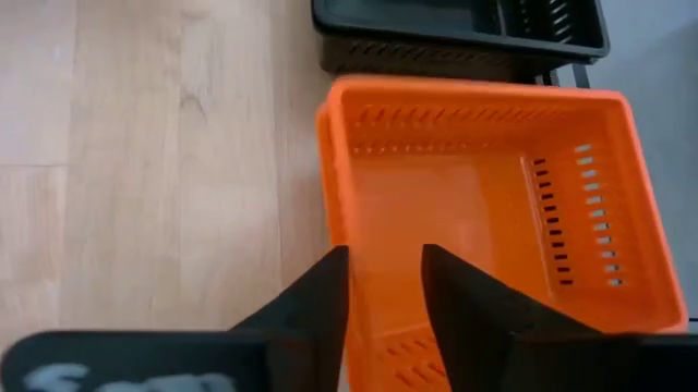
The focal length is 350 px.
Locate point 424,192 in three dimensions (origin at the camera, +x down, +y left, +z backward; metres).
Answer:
(-0.003, -0.039, -0.187)

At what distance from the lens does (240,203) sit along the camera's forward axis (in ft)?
0.56

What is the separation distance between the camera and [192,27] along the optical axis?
18.2 centimetres

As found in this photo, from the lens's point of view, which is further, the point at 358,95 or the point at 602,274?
the point at 602,274

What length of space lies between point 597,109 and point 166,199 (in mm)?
205

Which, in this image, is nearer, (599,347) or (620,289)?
(599,347)

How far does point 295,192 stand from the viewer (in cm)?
17.9

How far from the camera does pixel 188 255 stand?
6.31 inches

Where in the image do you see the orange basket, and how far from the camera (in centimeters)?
[485, 207], 19.7 centimeters

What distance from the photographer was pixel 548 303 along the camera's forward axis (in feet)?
0.64

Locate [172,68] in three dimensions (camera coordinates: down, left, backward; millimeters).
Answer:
(-65, 89, -176)

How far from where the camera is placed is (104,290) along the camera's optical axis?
0.15 meters

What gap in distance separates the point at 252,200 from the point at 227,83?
0.207 ft

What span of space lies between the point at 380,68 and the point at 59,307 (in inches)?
7.00

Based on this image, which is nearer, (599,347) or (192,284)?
(599,347)

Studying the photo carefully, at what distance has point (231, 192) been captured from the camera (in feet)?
0.56

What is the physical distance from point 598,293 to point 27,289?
0.26 m

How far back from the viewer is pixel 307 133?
0.614ft
